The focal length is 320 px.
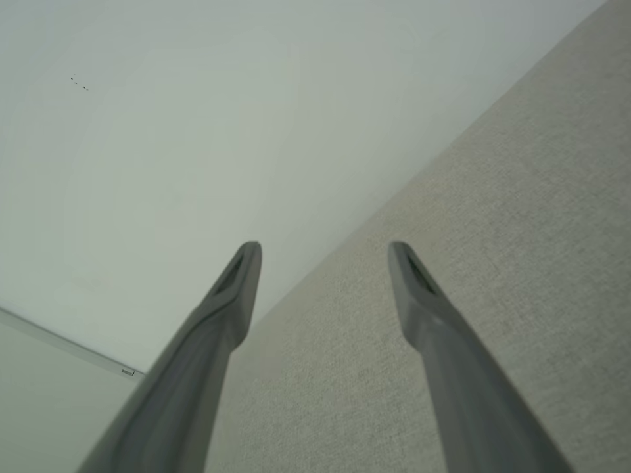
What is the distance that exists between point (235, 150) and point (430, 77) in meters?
0.377

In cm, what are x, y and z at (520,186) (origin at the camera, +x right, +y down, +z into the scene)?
(16.7, -4.1, 25.4)

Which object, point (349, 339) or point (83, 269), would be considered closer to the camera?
point (349, 339)

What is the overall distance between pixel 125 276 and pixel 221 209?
0.348m

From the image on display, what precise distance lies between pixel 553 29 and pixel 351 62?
0.325 metres

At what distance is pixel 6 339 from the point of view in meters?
0.873

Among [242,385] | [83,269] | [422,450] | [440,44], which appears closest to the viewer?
[422,450]

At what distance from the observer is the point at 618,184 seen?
0.189 meters

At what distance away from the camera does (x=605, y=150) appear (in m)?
0.210

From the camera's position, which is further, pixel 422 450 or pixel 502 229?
pixel 502 229

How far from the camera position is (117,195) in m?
0.701

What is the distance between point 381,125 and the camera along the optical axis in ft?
1.912

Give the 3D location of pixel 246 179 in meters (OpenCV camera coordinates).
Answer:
(-0.141, -0.119, 0.659)

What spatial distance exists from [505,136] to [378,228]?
6.74 inches

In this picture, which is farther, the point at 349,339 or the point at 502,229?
the point at 349,339

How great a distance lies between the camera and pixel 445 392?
6.5cm

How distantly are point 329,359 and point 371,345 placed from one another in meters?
0.059

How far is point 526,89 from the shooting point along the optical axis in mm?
336

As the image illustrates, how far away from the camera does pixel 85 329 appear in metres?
0.954

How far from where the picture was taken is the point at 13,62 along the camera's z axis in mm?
566

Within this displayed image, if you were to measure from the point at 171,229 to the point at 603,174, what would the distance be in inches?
29.55

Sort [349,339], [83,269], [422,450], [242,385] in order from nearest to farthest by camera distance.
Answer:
[422,450]
[349,339]
[242,385]
[83,269]

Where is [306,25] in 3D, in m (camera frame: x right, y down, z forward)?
(-0.014, -0.339, 0.506)
